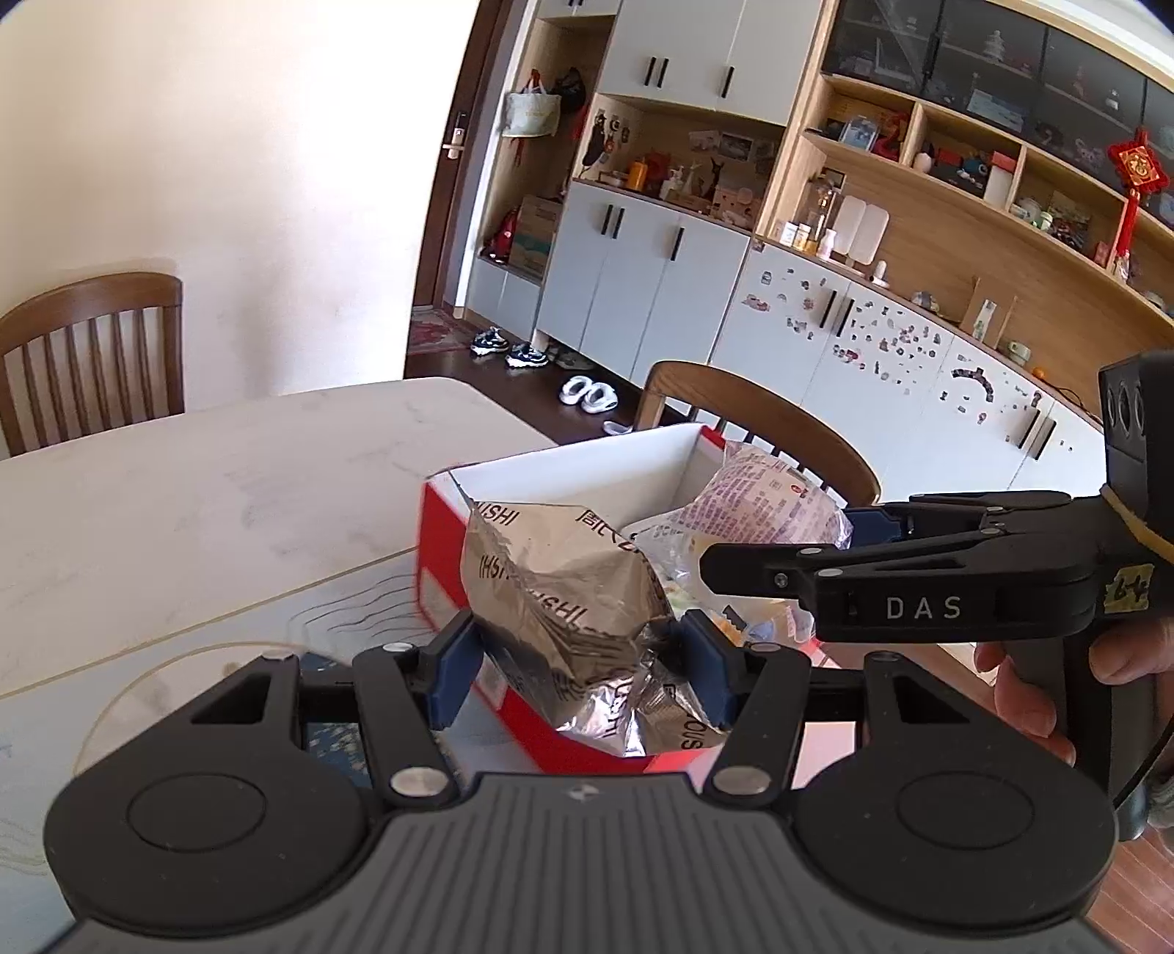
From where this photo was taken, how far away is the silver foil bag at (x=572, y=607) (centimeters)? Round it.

approx. 12 cm

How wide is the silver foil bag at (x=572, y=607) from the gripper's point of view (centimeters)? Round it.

approx. 5 cm

